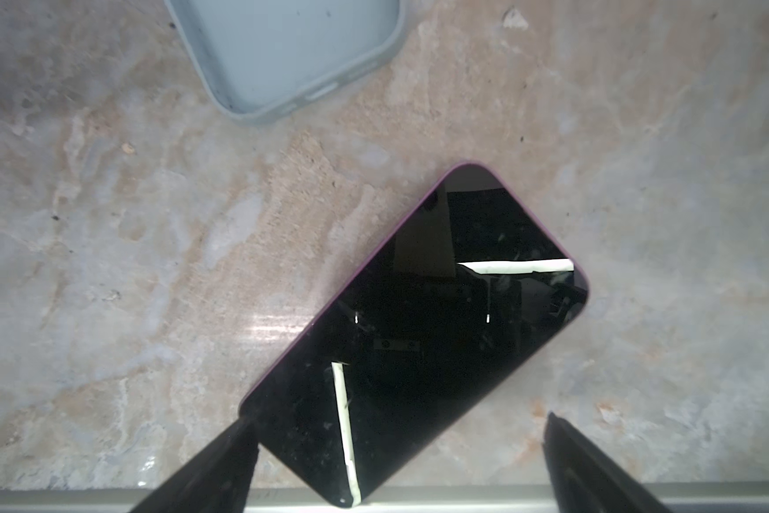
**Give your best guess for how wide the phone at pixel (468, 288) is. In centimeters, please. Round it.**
7

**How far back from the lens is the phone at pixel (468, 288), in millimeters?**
113

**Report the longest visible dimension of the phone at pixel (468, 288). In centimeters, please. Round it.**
14

